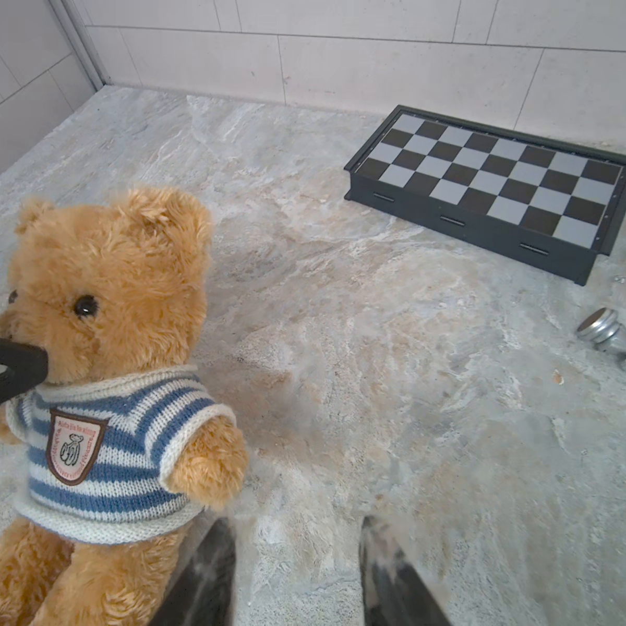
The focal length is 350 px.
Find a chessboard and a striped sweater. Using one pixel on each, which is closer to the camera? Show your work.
Chessboard: at (550, 190), depth ≈ 32.7 cm
Striped sweater: at (105, 433), depth ≈ 19.2 cm
Comparison: 19.2 < 32.7
Answer: striped sweater
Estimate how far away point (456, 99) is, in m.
0.459
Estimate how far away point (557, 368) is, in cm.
28.3
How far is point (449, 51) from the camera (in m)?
0.427
